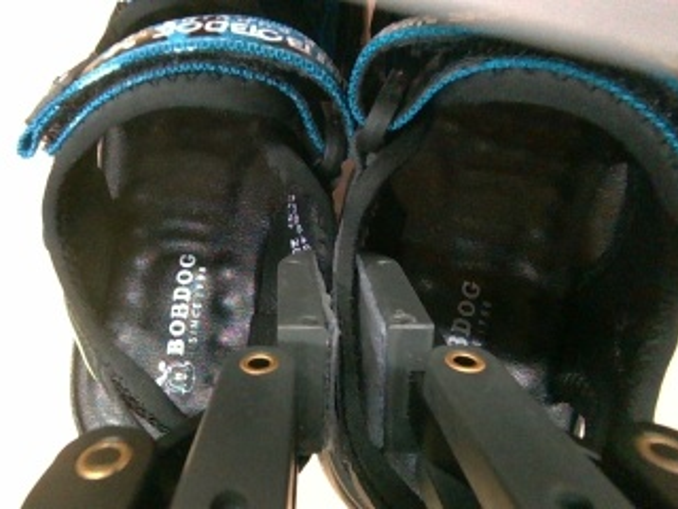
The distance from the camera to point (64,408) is 21.0 centimeters.
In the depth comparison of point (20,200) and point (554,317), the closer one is point (554,317).
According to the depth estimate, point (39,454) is 20.8 centimeters from the camera.
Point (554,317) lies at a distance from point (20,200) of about 24.6 centimeters.
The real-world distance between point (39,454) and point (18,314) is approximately 6.9 centimeters.
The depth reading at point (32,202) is 22.1 centimeters.
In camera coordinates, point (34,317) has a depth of 21.5 centimeters.
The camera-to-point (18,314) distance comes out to 21.5 centimeters.
